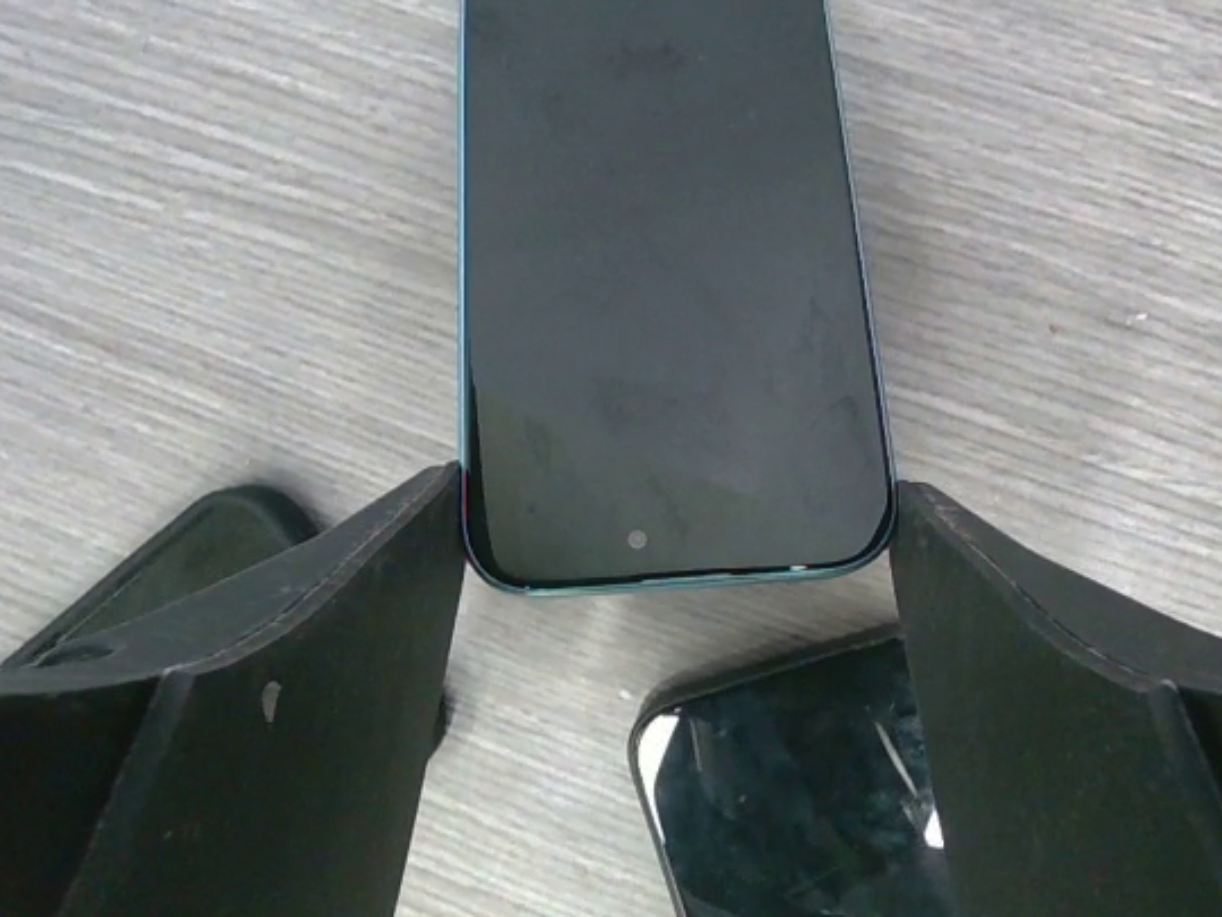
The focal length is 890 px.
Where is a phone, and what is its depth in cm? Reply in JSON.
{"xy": [673, 408], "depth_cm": 15.0}
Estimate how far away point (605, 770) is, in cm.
19.2
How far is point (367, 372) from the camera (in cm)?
19.6
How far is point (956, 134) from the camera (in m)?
0.184
